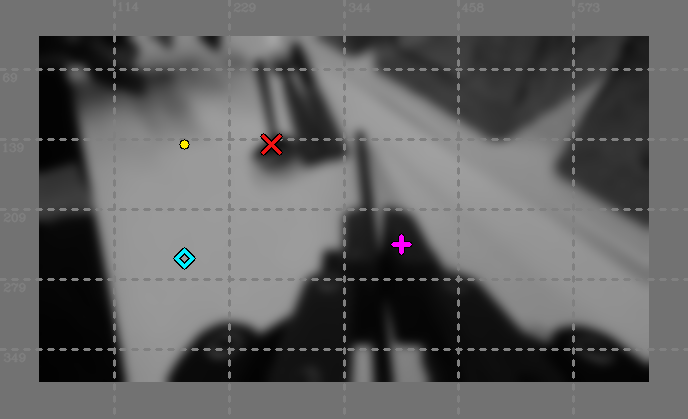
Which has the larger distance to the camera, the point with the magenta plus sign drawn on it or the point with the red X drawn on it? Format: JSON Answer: {"result": "point with the red X drawn on it"}
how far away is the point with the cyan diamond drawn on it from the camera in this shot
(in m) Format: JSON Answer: {"result_m": 0.195}
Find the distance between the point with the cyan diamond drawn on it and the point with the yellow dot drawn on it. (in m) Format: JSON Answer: {"result_m": 0.118}
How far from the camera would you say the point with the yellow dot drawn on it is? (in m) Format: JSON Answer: {"result_m": 0.268}
